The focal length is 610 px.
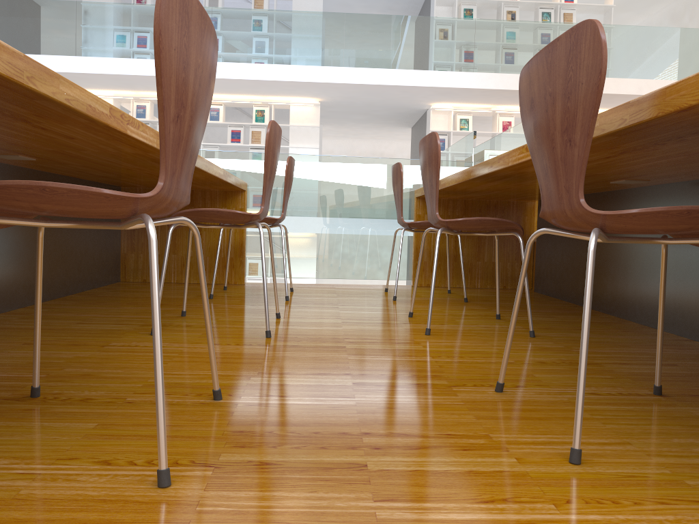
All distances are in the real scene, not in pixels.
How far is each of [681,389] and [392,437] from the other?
0.80m

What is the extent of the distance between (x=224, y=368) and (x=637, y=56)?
8878 mm

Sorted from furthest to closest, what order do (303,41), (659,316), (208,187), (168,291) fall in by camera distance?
(303,41), (208,187), (168,291), (659,316)

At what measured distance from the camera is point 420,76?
8.32 meters

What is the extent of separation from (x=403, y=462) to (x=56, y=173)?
233cm

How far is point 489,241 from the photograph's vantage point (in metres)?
3.80

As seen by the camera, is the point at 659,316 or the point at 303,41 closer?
the point at 659,316

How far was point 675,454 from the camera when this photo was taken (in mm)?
990

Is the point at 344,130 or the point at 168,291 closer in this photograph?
the point at 168,291

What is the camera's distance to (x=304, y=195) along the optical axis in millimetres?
3738

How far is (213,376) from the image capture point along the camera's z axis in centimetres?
121

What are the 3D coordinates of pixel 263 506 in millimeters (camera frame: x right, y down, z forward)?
(-108, 308, 763)

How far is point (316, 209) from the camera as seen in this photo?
375 centimetres

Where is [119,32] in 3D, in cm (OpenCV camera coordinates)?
(-312, -312, 823)

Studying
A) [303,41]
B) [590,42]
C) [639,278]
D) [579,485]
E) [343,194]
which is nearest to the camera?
[579,485]

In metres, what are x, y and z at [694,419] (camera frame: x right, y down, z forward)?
(0.67, 0.31, 1.18)

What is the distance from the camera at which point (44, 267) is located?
2.59 m

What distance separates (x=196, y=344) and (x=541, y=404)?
99cm

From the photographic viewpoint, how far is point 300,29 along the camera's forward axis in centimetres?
833

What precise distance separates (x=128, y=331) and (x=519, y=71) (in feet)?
25.6

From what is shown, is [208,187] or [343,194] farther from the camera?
[343,194]

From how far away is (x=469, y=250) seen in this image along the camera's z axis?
3.80 metres

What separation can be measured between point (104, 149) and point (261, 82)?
7.06 m
